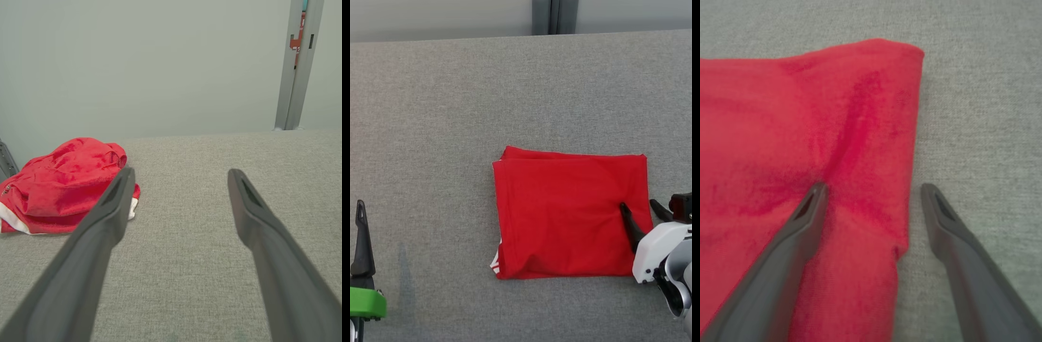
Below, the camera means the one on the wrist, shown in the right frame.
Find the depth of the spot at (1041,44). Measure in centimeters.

12.5 centimeters.

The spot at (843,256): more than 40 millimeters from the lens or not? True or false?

True.

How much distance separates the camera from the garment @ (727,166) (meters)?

0.102 meters.

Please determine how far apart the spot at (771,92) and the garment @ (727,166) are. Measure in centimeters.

4.4 centimeters.

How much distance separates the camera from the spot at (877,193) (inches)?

3.8 inches.

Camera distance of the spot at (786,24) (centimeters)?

17.1 centimeters.

